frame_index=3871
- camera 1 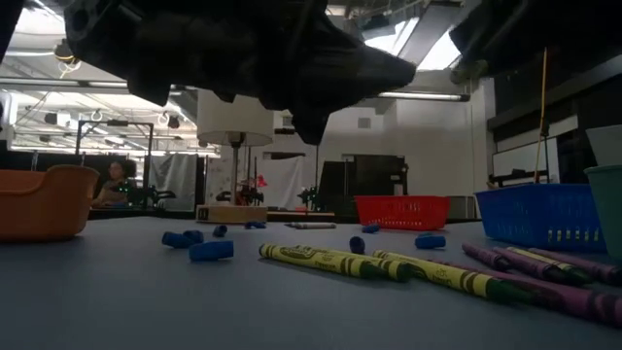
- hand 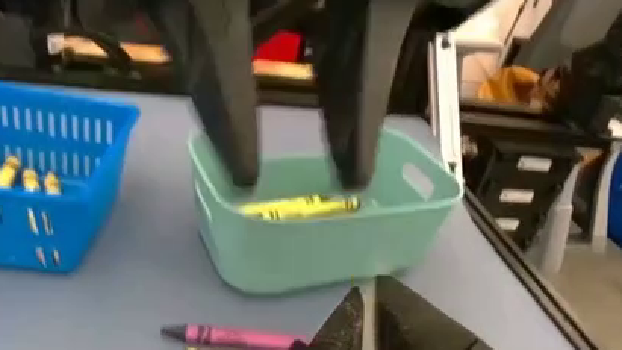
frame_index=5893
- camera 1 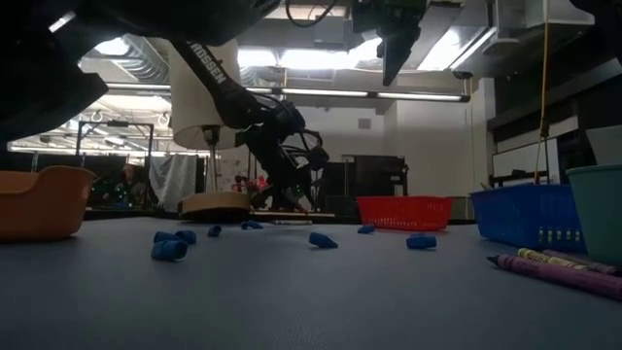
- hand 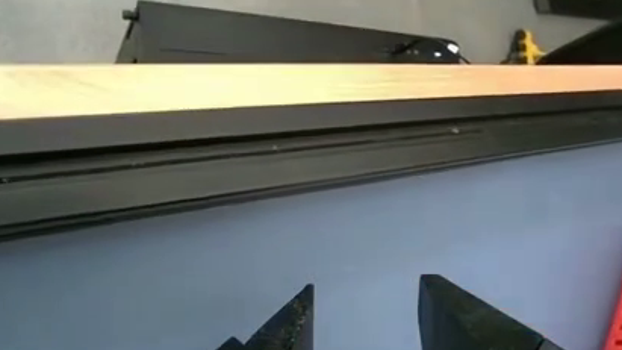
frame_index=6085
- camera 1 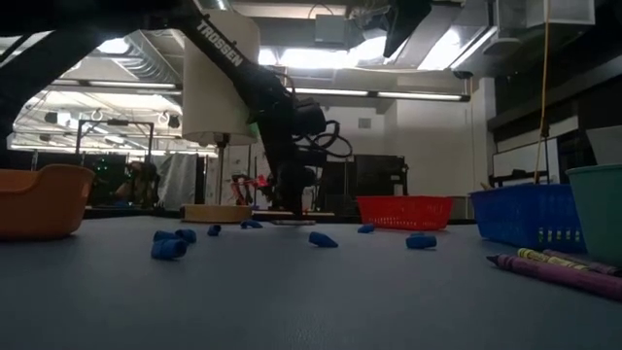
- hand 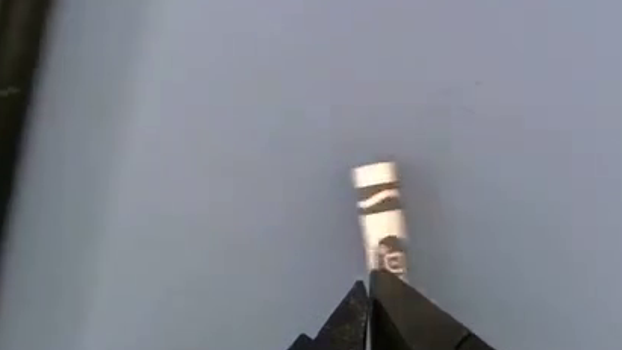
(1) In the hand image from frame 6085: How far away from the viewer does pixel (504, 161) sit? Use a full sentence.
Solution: Along the camera's viewing axis, pixel (504, 161) is 113mm out.
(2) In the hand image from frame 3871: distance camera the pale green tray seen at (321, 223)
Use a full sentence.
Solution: The photo places the pale green tray seen at (321, 223) at a depth of 242mm.
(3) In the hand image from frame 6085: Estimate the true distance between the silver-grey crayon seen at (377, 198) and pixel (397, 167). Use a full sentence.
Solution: The segment joining the silver-grey crayon seen at (377, 198) and pixel (397, 167) has a length of 9mm.
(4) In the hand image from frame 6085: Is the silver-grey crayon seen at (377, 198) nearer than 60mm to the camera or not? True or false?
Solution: false
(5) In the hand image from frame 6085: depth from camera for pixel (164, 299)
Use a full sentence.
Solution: The photo places pixel (164, 299) at a depth of 124mm.
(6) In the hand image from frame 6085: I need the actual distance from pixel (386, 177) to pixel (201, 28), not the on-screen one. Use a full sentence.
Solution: A string stretched from pixel (386, 177) to pixel (201, 28) would measure 60mm.
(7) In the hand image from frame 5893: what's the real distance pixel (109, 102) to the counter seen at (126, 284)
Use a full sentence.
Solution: The distance from pixel (109, 102) to the counter seen at (126, 284) is 40mm.
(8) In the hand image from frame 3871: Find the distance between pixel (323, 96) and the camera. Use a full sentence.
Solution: Judging by eye, pixel (323, 96) is 167mm from the camera.
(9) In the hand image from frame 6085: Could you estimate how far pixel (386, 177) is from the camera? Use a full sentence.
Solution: Pixel (386, 177) lies at roughly 115mm from the camera.
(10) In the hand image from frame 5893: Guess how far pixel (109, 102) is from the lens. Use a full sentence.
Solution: Pixel (109, 102) is at a depth of 99mm.
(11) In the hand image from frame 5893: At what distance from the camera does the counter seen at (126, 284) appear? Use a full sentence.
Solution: In camera coordinates, the counter seen at (126, 284) has a depth of 109mm.
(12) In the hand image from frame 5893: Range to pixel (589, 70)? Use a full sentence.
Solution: In camera coordinates, pixel (589, 70) has a depth of 204mm.
